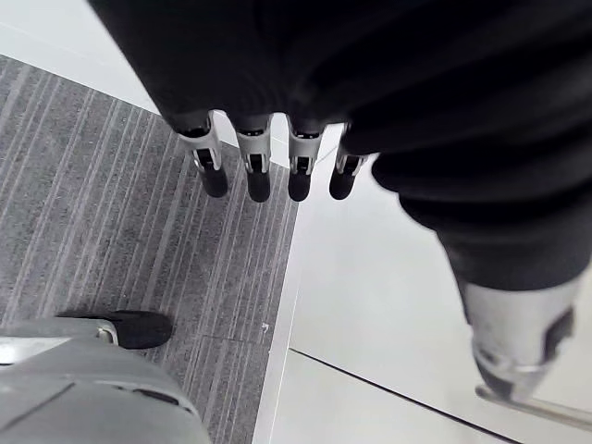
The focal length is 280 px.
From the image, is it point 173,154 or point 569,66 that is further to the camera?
point 173,154

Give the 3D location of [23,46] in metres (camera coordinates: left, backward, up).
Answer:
(0.468, -0.450, 0.303)

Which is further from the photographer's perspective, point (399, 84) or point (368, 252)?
point (368, 252)

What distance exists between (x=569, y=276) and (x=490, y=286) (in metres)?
0.017

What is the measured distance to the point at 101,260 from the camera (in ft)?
1.650

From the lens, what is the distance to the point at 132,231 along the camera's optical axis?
530mm

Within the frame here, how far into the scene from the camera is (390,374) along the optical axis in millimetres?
276

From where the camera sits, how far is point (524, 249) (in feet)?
0.214

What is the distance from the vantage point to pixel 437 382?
8.96 inches

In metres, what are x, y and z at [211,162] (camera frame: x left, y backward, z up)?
(0.045, -0.136, 0.033)

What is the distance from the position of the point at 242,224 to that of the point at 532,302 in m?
0.579

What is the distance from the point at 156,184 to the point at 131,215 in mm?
76

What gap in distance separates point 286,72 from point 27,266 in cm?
61.2

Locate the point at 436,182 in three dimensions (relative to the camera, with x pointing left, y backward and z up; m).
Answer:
(-0.031, -0.066, 0.011)

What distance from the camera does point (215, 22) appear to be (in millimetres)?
53

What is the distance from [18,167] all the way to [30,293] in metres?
0.216

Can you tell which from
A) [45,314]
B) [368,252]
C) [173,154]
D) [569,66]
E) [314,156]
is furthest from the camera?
[173,154]

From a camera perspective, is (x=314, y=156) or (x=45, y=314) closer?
(x=314, y=156)

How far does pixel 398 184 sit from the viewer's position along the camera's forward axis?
0.076 m

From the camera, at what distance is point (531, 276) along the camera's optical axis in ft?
0.229

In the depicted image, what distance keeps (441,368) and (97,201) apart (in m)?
0.594

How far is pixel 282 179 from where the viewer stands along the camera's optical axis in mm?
672

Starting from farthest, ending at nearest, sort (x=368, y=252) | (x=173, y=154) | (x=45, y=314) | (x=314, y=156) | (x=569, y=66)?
(x=173, y=154) → (x=45, y=314) → (x=368, y=252) → (x=314, y=156) → (x=569, y=66)
